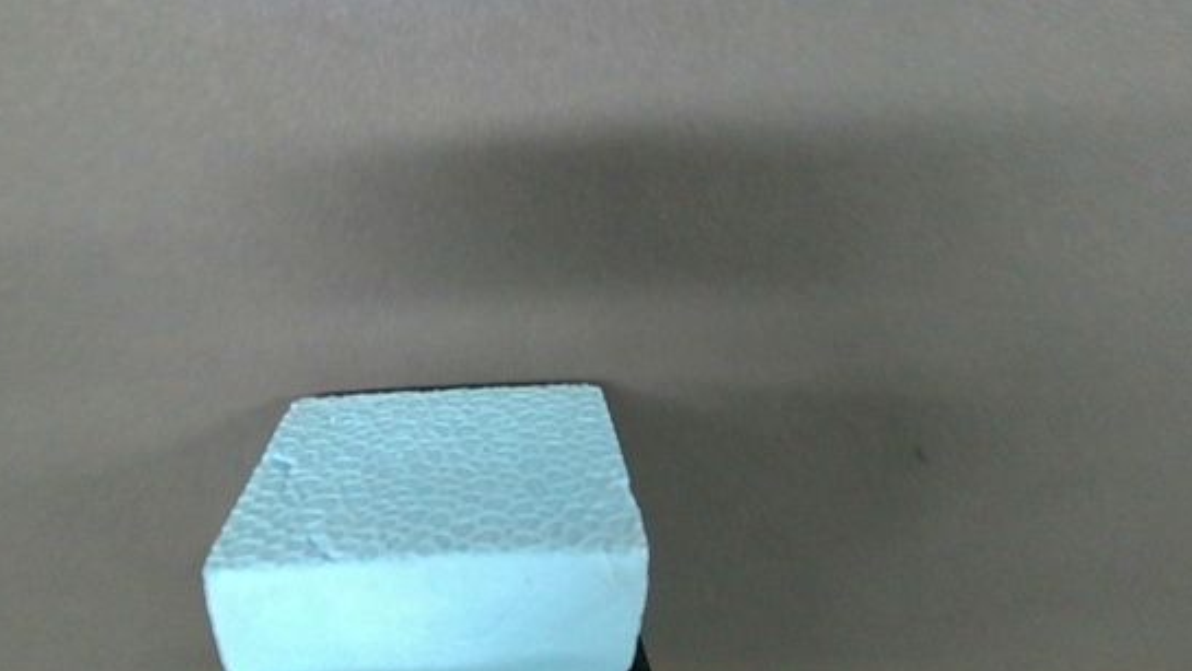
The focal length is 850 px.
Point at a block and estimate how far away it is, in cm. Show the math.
Position in the image: (425, 567)
Edge pixels: (213, 628), (637, 628)
Span in pixels = 637 - 213 = 424 px
Actual span ≈ 5.7 cm
Distance from the camera = focal length · actual span / span in pixels = 850 · 5.7 / 424 = 11.4 cm
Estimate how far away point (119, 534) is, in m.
0.176
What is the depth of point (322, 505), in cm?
12.3
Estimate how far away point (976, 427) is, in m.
0.168
